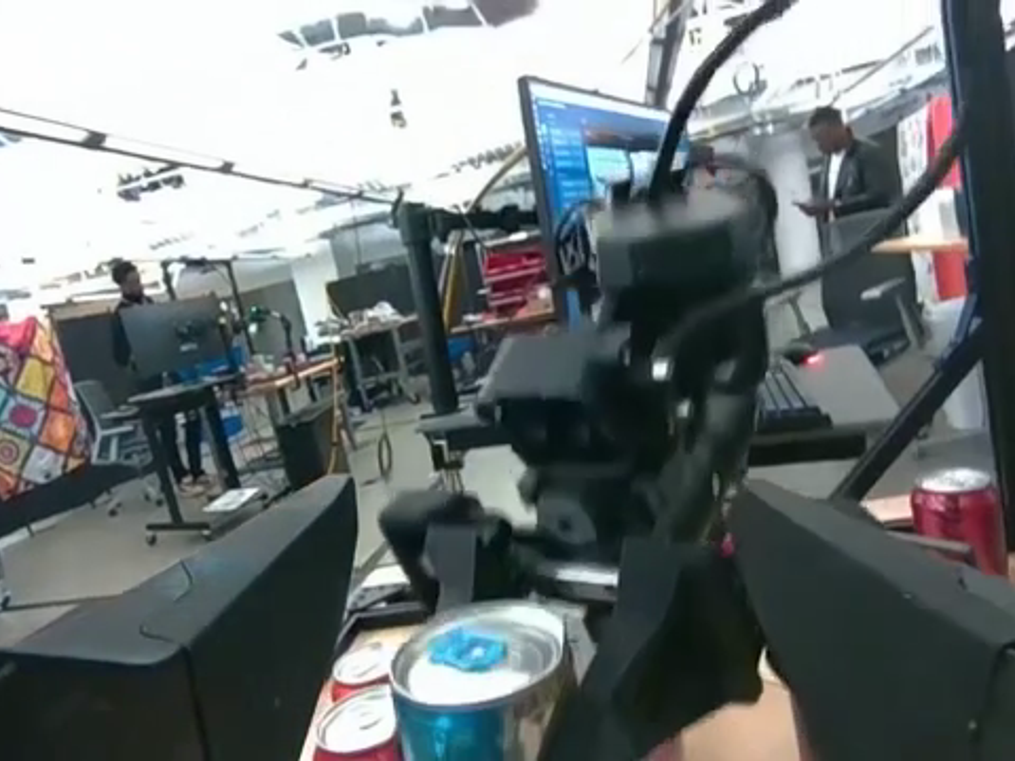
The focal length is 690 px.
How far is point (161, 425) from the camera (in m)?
4.29
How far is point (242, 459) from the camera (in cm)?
493.3
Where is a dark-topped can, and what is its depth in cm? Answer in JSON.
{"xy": [954, 497], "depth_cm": 56.3}
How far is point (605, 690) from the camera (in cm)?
18.3
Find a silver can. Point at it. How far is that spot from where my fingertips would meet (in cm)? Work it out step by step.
Where the fingertips would meet: at (547, 506), depth ≈ 11.0 cm
Silver can: at (481, 675), depth ≈ 18.8 cm
Forward = object depth - fingertip depth = 18.8 - 11.0 = 7.8 cm
Right of the fingertips ≈ -1.1 cm
Down from the fingertips ≈ 6.0 cm
Straight-line distance = √(forward² + right² + down²) = √(7.8² + (-1.1)² + 6.0²) = 9.9 cm
